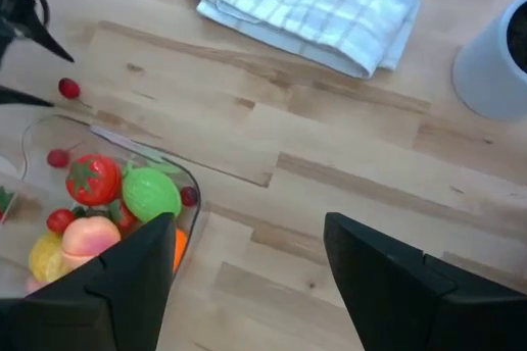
Not the length, the width: how wide is the red tomato, in cm? Round it. Return JSON. Answer: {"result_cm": 5}
